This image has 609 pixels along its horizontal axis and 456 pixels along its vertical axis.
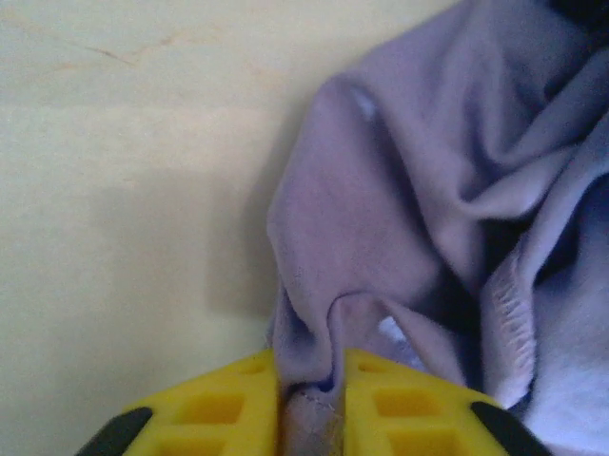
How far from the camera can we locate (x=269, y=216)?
3.51 inches

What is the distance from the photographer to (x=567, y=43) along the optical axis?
0.366ft

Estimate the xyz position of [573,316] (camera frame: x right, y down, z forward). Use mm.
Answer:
(65, 22, 90)

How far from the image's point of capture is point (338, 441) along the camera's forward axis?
6.6 cm

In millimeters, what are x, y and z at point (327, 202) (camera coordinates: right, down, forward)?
(6, -6, 95)

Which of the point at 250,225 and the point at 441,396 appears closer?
the point at 441,396

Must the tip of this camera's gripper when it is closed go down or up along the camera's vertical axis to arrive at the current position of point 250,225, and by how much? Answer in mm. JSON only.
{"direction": "up", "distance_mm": 35}

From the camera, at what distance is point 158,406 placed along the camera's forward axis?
0.213 feet

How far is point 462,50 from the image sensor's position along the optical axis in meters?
0.10

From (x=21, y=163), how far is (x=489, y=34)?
4.92 inches

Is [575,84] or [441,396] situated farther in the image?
[575,84]

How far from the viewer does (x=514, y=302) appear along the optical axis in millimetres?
93

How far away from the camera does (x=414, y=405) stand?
72mm

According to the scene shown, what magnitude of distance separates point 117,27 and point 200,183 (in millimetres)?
39

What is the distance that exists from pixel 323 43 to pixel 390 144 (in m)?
0.03

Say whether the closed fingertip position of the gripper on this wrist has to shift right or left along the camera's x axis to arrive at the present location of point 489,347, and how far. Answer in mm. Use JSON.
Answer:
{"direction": "right", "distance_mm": 45}

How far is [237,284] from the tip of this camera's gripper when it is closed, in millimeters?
28

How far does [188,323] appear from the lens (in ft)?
0.30

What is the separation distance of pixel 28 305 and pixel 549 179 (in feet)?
0.43

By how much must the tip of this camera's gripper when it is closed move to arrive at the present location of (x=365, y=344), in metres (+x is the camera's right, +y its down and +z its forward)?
(0.014, -0.005, 0.001)

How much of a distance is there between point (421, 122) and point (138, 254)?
0.257 ft

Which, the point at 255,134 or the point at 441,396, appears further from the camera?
the point at 255,134

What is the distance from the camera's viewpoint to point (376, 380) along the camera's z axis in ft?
0.24

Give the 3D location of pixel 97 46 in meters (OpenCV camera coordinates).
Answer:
(-0.046, -0.041, 0.083)

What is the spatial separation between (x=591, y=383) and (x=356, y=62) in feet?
0.33
